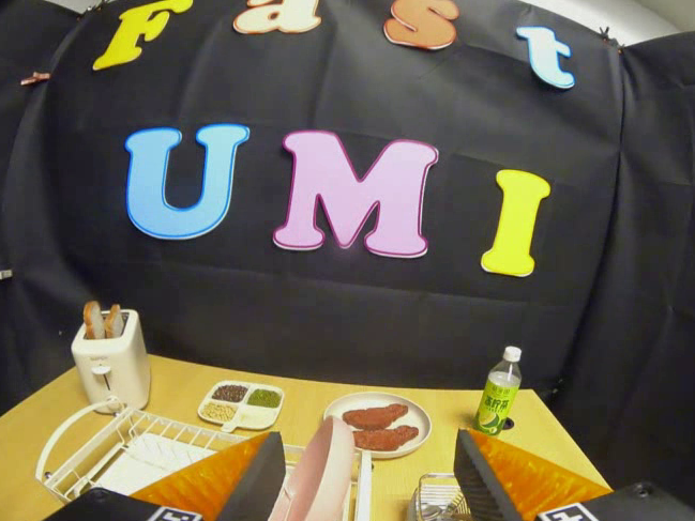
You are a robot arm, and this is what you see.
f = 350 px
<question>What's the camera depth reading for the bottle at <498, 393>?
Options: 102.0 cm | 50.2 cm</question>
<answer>50.2 cm</answer>
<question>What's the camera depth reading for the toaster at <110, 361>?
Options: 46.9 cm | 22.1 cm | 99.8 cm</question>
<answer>46.9 cm</answer>
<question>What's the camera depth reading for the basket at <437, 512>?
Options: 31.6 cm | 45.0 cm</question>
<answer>31.6 cm</answer>
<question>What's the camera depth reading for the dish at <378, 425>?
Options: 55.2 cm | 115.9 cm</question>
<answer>55.2 cm</answer>
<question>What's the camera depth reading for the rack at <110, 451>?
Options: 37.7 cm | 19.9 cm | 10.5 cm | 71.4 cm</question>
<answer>37.7 cm</answer>
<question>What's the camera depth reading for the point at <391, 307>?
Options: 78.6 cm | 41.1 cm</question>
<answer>78.6 cm</answer>
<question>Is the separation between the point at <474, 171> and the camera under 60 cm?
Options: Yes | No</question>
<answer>No</answer>
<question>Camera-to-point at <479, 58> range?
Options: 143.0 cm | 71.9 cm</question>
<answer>71.9 cm</answer>
